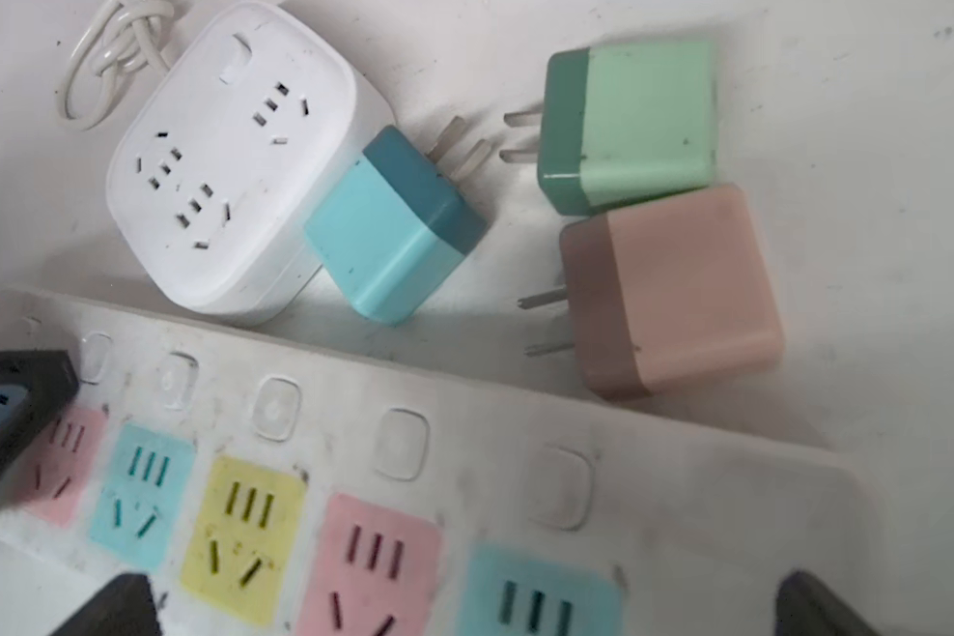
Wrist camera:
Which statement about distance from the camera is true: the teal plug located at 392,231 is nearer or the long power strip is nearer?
the long power strip is nearer

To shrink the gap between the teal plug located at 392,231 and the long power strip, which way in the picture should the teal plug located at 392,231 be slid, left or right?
right

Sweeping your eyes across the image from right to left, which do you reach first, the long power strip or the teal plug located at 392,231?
the long power strip

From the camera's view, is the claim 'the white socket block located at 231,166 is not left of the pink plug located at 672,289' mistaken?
yes

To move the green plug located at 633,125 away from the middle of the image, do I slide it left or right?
right

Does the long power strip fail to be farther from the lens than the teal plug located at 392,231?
yes

